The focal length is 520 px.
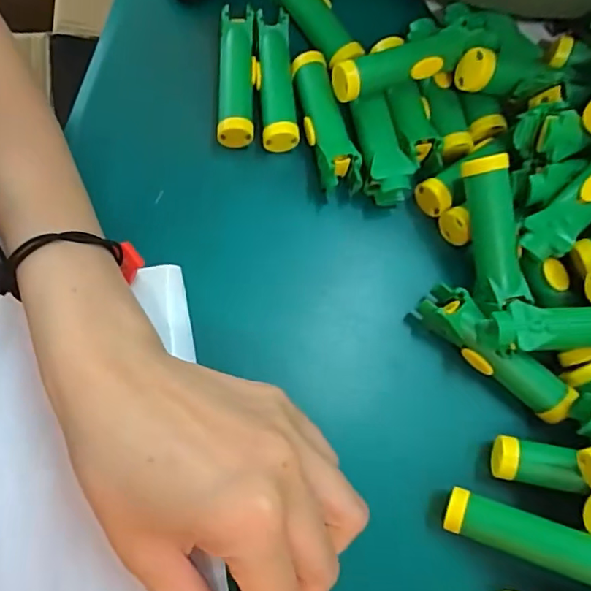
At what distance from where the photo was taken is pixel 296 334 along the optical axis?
31.6cm

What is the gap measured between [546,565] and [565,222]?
0.15 m

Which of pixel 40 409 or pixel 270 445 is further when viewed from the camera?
pixel 40 409

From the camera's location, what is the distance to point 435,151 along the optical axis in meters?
0.29

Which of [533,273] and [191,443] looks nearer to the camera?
[191,443]

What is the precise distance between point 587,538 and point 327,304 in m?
0.16

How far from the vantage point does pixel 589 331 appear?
259 millimetres

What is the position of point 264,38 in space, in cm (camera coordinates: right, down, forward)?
(-2.1, -14.2, 30.4)

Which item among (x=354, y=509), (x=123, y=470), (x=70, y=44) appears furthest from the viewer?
(x=70, y=44)

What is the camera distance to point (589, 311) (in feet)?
0.86

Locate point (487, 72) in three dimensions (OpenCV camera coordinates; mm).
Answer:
(90, -108, 289)

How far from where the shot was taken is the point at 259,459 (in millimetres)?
171

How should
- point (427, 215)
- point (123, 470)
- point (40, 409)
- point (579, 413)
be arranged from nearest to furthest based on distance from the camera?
point (123, 470) → point (40, 409) → point (579, 413) → point (427, 215)

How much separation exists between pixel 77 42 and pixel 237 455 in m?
0.57

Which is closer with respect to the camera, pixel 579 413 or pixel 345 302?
pixel 579 413

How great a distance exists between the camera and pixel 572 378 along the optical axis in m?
0.27

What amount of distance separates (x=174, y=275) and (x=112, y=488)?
0.12 meters

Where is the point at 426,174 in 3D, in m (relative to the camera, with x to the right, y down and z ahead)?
(0.064, -0.062, 0.298)

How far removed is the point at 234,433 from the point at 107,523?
5.5 cm

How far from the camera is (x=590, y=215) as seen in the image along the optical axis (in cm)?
26.4

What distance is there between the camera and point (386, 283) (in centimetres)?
30.0

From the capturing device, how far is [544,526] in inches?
9.31

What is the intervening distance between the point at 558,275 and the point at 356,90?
13.4cm
